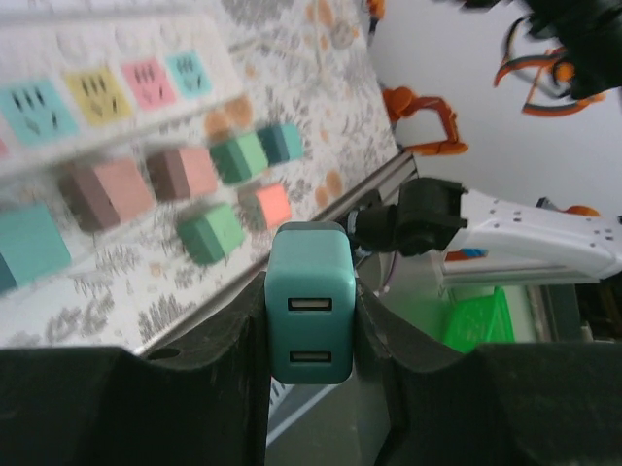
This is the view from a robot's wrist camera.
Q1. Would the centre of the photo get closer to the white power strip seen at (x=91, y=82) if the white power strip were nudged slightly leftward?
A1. no

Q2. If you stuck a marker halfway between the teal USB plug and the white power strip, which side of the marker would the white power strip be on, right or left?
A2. left

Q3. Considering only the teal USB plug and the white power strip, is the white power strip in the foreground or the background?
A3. the background

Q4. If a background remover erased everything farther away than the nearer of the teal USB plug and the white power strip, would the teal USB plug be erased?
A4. no

